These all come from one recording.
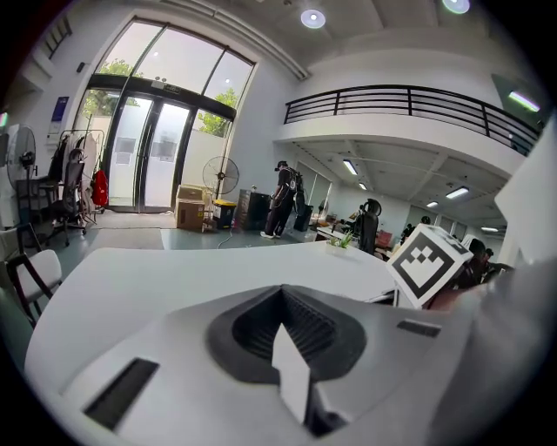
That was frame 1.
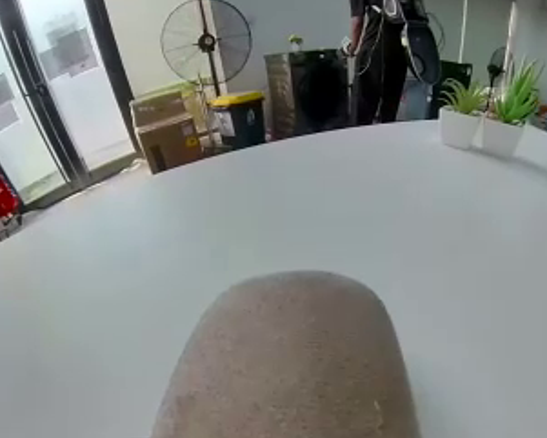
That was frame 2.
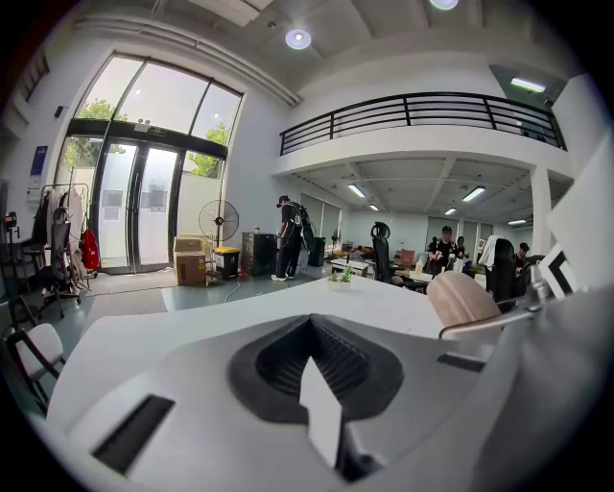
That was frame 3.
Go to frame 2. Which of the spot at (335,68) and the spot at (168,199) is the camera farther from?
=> the spot at (335,68)
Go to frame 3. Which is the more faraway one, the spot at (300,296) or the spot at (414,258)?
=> That's the spot at (414,258).
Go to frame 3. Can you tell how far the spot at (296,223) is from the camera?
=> 2.61m, roughly.
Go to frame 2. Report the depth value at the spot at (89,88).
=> Its depth is about 2.51m.
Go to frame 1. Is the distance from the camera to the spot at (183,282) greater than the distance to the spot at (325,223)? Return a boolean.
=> False
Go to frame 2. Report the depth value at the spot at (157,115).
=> The depth is 2.54m.
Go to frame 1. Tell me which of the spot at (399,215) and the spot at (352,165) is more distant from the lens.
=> I'd go with the spot at (399,215).
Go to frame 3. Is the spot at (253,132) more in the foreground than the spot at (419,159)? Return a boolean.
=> False
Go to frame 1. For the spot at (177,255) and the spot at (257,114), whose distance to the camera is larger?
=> The spot at (257,114) sits farther back.
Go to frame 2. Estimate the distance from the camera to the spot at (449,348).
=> It's 0.11m away.
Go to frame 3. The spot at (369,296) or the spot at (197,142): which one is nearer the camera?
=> The spot at (369,296) is in front.
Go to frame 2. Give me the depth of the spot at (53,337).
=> About 0.15m.
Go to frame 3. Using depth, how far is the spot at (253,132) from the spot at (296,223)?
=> Around 2.62m.
